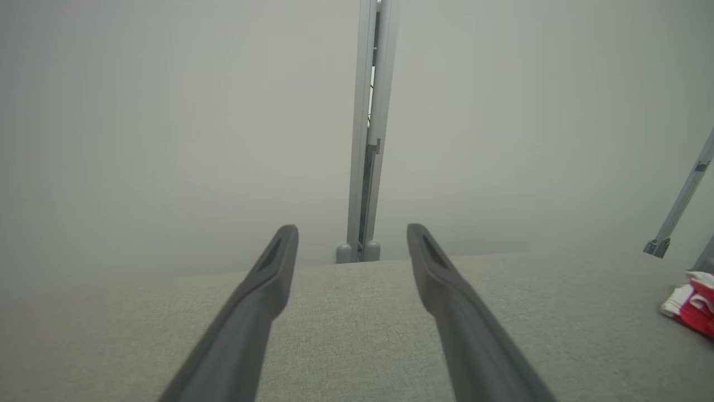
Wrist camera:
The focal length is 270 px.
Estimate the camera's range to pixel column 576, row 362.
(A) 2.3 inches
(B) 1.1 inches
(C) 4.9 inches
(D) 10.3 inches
D

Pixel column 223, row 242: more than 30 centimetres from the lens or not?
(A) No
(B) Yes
B

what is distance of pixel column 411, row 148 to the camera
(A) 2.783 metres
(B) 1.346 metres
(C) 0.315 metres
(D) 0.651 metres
D

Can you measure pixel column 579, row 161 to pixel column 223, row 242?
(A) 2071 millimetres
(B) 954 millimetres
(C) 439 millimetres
B

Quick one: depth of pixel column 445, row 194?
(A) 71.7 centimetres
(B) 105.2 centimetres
A

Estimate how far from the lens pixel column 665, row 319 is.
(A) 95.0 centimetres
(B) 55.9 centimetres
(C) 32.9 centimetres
C

